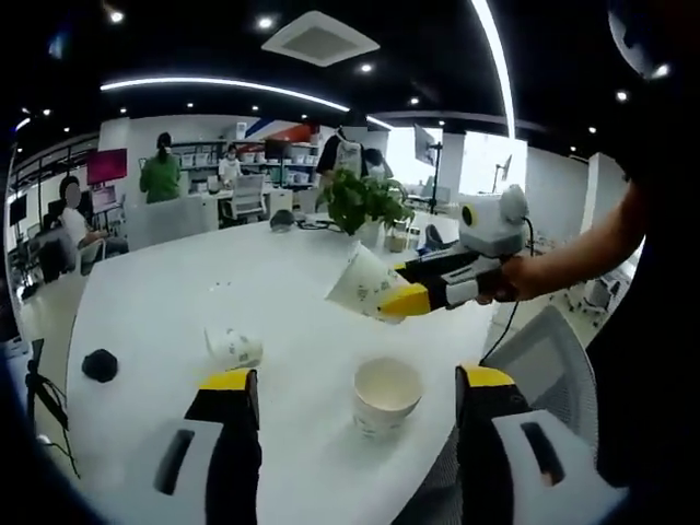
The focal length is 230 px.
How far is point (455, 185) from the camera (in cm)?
516.4
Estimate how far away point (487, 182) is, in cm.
466.7
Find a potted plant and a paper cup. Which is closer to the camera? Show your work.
Potted plant: at (363, 202), depth ~ 82.0 cm
Paper cup: at (368, 281), depth ~ 21.7 cm
Compare the depths: 21.7 < 82.0
Closer to the camera: paper cup
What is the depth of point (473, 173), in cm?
486.3
